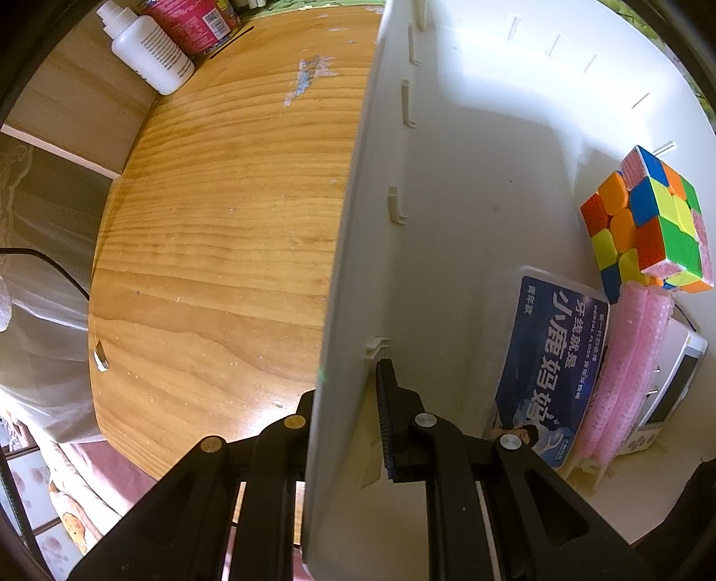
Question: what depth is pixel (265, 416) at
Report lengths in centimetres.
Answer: It's about 19.3cm away.

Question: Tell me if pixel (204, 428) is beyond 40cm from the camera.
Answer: No.

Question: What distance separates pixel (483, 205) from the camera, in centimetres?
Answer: Pixel (483, 205) sits about 16.3cm away.

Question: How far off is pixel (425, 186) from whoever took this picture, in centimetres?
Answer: The camera is 16.7cm from pixel (425, 186).

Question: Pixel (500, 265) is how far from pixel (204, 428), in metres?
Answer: They're about 0.269m apart.

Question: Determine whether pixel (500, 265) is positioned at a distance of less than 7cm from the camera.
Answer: No.

